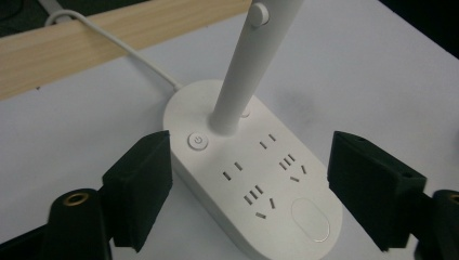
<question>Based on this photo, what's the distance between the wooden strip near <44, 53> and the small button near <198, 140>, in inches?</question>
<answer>about 8.3 in</answer>
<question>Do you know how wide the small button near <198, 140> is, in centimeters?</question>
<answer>about 1.5 cm</answer>
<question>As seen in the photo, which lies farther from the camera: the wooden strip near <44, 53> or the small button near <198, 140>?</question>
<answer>the wooden strip</answer>
